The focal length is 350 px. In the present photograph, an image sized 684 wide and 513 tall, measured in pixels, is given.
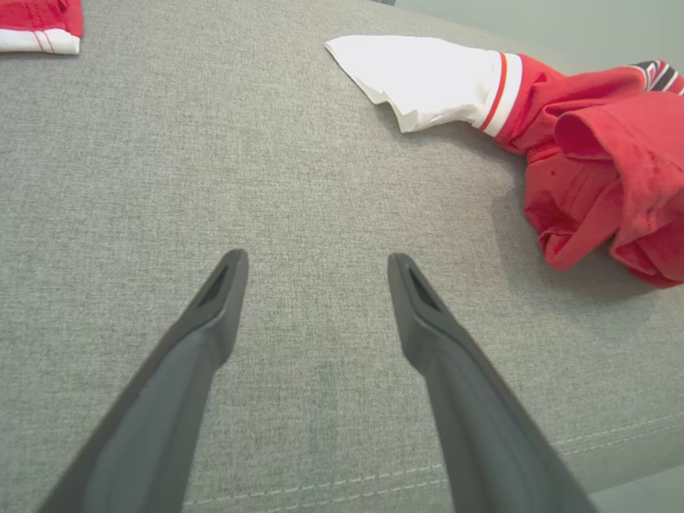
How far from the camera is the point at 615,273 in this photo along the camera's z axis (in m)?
0.228

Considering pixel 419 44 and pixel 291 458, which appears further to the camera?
pixel 419 44

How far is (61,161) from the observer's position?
14.0 cm

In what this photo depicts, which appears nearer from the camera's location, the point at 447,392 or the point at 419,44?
the point at 447,392

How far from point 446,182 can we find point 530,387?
0.117 meters

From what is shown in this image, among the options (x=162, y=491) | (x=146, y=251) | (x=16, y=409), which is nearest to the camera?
(x=162, y=491)

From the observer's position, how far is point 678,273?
0.170m

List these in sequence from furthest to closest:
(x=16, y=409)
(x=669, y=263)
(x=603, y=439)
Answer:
1. (x=603, y=439)
2. (x=669, y=263)
3. (x=16, y=409)

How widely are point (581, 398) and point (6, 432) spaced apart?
0.247 meters

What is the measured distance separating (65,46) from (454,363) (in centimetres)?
23.9

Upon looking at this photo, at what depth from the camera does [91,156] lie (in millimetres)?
146

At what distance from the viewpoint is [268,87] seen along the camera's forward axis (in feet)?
0.685

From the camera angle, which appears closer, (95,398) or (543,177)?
(95,398)

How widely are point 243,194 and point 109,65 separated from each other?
0.375 ft

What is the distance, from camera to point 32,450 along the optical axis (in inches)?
3.98

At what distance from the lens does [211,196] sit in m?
0.158

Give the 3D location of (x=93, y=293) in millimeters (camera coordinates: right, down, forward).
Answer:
(-95, 14, 123)

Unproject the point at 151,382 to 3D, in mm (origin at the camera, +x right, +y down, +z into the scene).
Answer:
(-36, 24, 62)

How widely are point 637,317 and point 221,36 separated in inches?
12.47

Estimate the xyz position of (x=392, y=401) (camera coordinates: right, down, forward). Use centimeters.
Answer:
(2.1, 6.1, 15.1)

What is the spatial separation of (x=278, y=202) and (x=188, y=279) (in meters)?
0.057

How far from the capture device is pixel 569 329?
0.198 metres

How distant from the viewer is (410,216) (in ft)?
0.628
